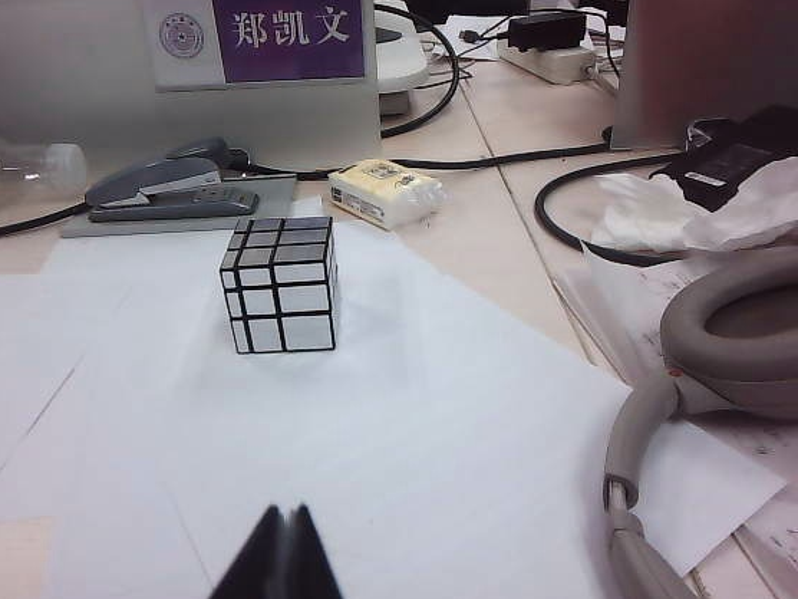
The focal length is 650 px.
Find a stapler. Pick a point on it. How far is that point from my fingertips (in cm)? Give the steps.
Where the fingertips would meet: at (286, 515), depth ~ 9.6 cm
Stapler: at (174, 187), depth ~ 51.9 cm
Ahead = object depth - fingertip depth = 51.9 - 9.6 = 42.3 cm
Right of the fingertips ~ -12.8 cm
Down from the fingertips ~ -9.5 cm
Distance = sqrt(ahead**2 + right**2 + down**2) = sqrt(42.3**2 + (-12.8)**2 + (-9.5)**2) = 45.2 cm
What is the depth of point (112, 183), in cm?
52.0
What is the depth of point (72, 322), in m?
0.414
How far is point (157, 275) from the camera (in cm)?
45.7
